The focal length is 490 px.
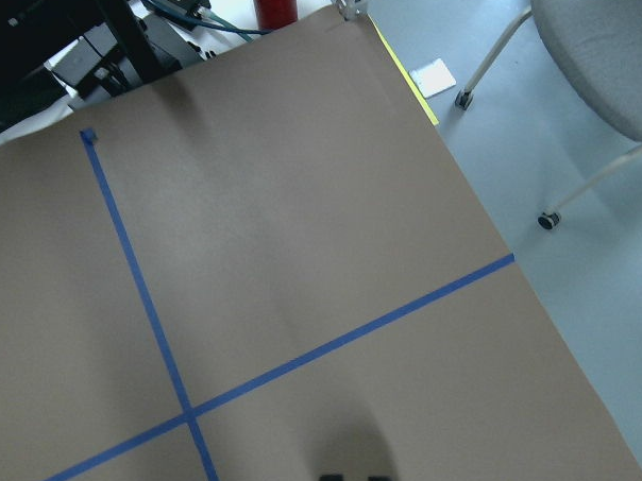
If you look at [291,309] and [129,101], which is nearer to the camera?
[291,309]

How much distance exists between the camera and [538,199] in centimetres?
150.2

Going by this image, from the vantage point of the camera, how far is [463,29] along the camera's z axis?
5.537 ft

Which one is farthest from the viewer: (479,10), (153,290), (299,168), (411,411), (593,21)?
(479,10)

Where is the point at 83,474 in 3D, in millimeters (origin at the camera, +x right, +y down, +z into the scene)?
(-247, 244, 509)

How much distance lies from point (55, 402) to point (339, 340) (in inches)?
12.40

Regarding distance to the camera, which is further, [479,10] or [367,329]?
[479,10]

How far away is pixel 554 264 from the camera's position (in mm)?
1443

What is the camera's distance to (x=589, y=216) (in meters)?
1.484

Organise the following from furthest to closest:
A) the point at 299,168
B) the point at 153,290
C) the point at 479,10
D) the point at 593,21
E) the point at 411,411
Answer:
the point at 479,10 > the point at 593,21 > the point at 299,168 > the point at 153,290 > the point at 411,411

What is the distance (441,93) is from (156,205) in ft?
4.128

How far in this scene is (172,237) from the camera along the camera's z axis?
0.580 metres

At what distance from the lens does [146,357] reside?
1.776ft

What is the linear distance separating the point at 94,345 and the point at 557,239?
52.38 inches

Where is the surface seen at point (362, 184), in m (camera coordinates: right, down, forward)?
(0.051, -0.068, 0.595)

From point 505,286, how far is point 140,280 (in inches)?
16.39

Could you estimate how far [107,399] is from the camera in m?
0.529

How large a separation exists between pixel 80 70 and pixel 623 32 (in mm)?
1141

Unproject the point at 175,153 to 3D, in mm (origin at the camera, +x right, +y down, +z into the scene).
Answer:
(-181, -109, 610)

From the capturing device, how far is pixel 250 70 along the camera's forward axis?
64.1cm

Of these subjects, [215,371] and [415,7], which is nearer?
[215,371]

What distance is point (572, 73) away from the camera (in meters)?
1.116

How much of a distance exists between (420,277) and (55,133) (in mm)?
489
